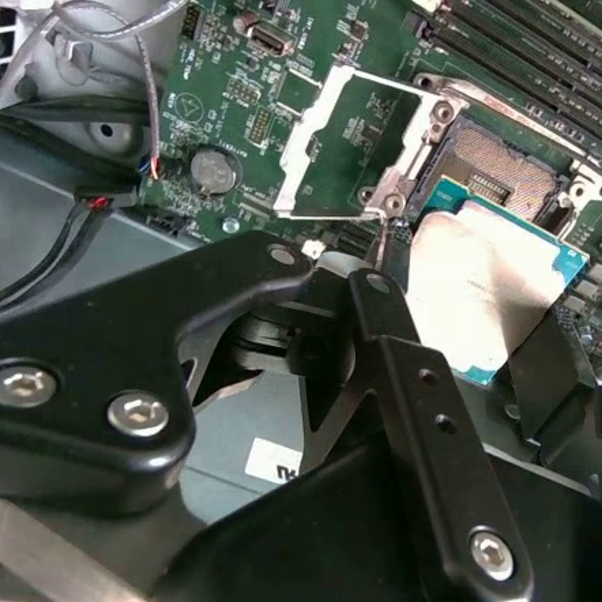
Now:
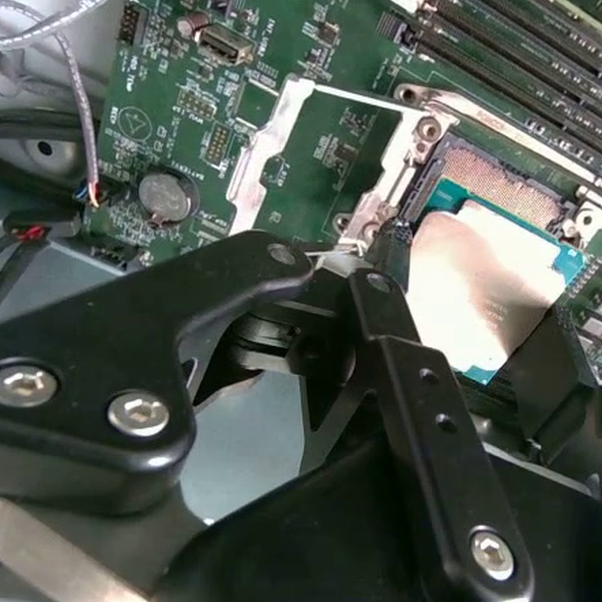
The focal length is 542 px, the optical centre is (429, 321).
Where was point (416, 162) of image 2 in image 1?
[431, 141]
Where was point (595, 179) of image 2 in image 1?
[586, 155]
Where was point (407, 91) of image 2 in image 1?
[425, 80]
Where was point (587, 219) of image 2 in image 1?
[579, 191]
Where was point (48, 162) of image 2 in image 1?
[108, 142]
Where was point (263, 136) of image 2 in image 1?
[311, 113]
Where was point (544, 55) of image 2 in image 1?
[541, 48]
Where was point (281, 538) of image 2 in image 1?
on the gripper
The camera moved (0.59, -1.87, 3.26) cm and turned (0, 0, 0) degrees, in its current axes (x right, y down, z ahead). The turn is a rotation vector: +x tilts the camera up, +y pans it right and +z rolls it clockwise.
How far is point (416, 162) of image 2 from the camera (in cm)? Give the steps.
In image 1: (431, 141)
Lens distortion: small
With the camera's turn undone = (431, 141) rotated by (0, 0, 0) degrees = (431, 141)
Parallax in y = 141 − 162 = -21 px
Pixels from centre = 141 − 321 = -180 px
Depth = (focal length × move down − pixels from centre × move ahead) / parallax = (542 × (-1.87) − (-180) × 3.26) / (-21) = (-1013.54 − (-586.8)) / (-21) = -426.74 / (-21) = 20.3 cm
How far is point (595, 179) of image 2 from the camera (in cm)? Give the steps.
In image 1: (586, 155)
Lens distortion: small
With the camera's turn undone = (586, 155) rotated by (0, 0, 0) degrees = (586, 155)
Parallax in y = 155 − 179 = -24 px
Pixels from centre = 155 − 321 = -166 px
Depth = (focal length × move down − pixels from centre × move ahead) / parallax = (542 × (-1.87) − (-166) × 3.26) / (-24) = (-1013.54 − (-541.16)) / (-24) = -472.38 / (-24) = 19.7 cm
